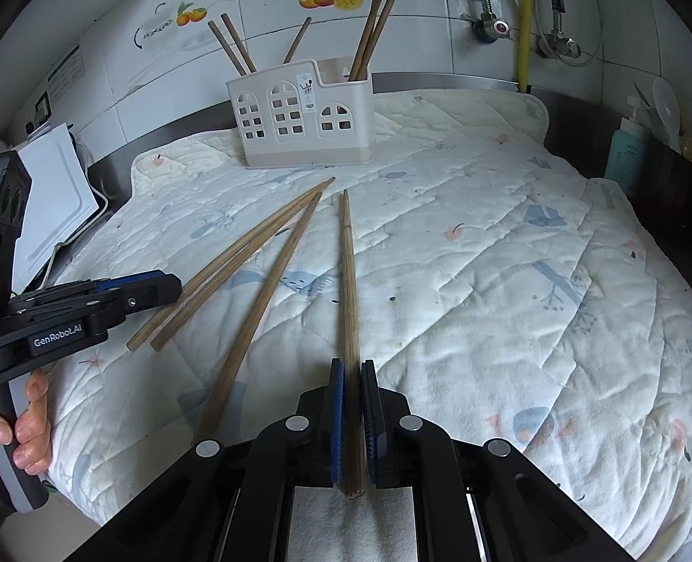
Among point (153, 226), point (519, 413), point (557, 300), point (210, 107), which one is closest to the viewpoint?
point (519, 413)

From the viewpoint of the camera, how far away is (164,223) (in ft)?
0.976

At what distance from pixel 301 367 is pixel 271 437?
0.065 metres

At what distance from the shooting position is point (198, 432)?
0.108 m

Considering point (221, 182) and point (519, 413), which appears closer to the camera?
point (519, 413)

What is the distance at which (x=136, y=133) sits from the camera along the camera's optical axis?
1.422 feet

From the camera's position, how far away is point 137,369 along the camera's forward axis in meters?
0.140

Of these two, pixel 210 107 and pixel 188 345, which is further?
pixel 210 107

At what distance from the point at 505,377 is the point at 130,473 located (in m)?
0.190

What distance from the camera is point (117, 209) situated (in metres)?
0.489

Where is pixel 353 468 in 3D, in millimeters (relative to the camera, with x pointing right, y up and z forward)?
(3, -71, 92)

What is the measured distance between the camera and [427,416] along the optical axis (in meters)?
0.105

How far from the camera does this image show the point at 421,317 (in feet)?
0.476

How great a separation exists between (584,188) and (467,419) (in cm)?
32.2

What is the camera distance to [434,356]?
4.99 inches

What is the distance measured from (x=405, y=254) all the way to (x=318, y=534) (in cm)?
16.4

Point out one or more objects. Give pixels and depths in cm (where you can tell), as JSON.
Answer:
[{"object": "white appliance", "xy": [55, 189]}, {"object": "white quilted mat", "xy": [513, 259], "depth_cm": 16.9}]

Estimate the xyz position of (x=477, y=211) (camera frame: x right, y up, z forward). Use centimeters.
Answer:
(11.0, 6.0, 22.0)
